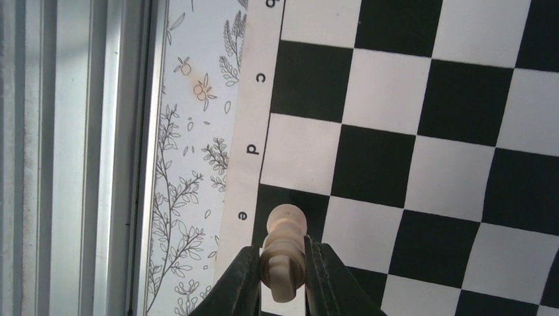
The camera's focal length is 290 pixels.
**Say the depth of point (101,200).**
About 16.6 centimetres

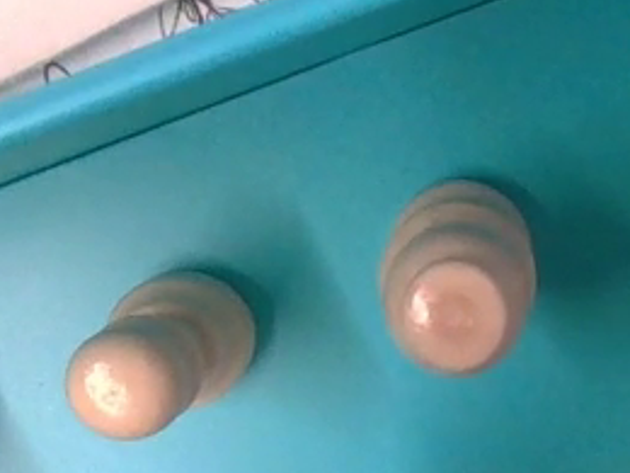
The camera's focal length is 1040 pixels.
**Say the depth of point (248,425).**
About 12.8 centimetres

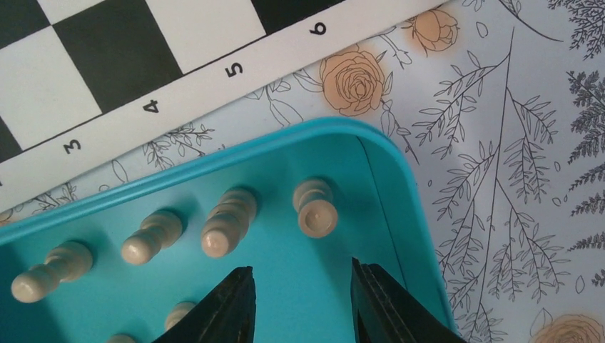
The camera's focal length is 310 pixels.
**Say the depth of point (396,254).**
About 14.0 centimetres

